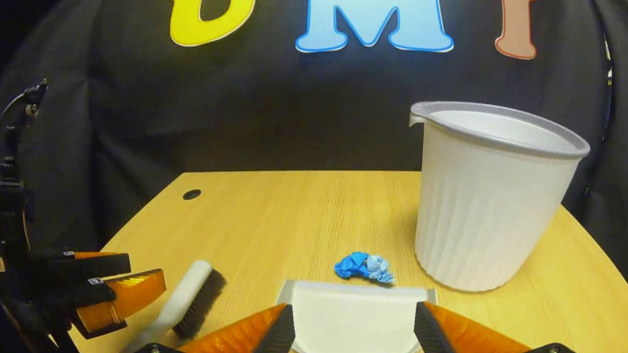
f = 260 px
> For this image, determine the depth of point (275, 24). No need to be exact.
18in.
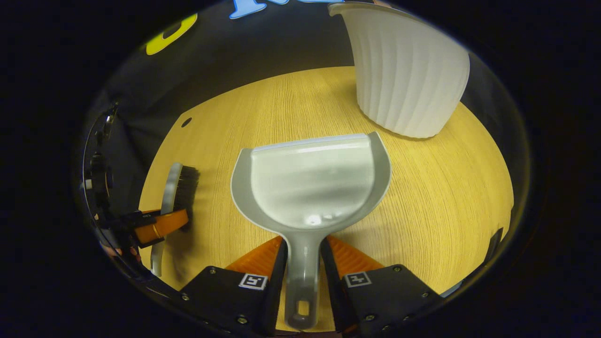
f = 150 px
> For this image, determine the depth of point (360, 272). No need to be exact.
3in.
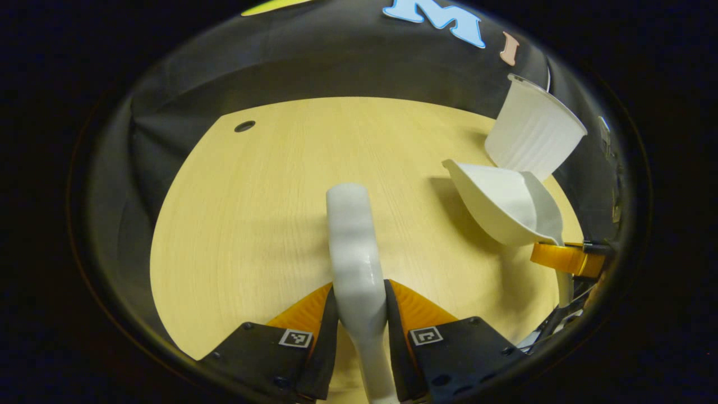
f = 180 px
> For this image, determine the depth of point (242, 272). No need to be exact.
7in.
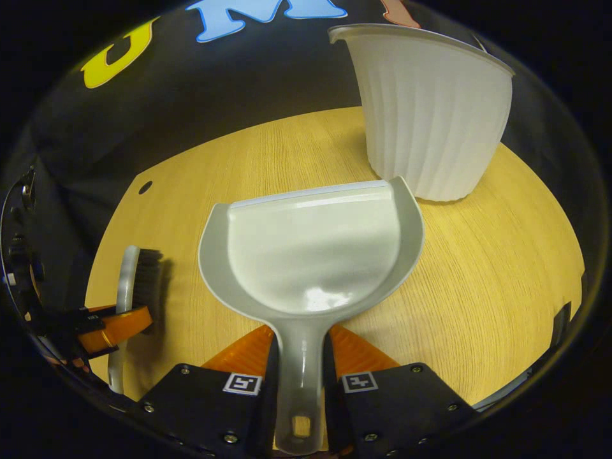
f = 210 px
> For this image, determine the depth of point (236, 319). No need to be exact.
7in.
